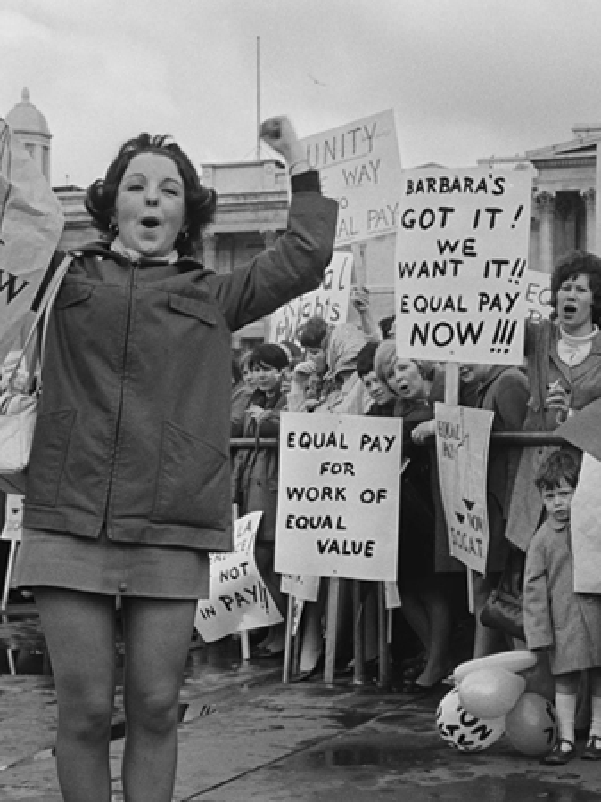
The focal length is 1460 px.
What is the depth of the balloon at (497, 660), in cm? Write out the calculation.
Endpoints: (452, 671), (537, 659)
Real span ≈ 37.7 cm
Apparent span = √((537 − 452)² + (671 − 659)²) = 86 px
Depth = focal length × real span / apparent span = 1460 × 37.7 / 86 = 640.0 cm
